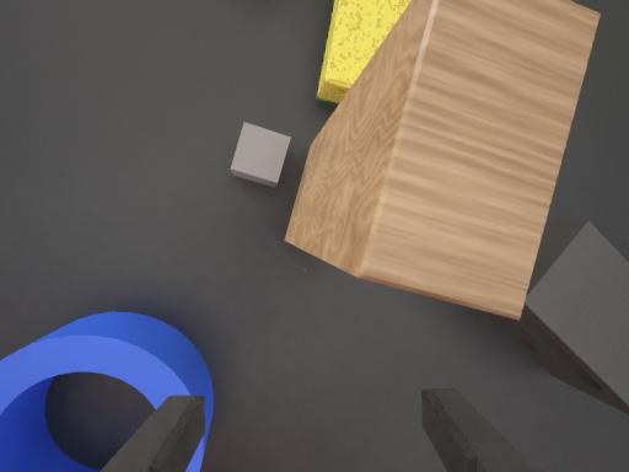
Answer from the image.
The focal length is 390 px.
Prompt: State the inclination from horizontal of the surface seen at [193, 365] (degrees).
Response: 90 degrees.

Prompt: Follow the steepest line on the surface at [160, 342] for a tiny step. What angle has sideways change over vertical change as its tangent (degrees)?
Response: 0 degrees.

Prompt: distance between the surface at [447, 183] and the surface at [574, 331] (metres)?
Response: 0.172 meters.

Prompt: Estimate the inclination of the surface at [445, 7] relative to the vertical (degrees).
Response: 90 degrees.

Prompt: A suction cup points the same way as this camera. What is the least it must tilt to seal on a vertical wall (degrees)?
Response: 81 degrees.

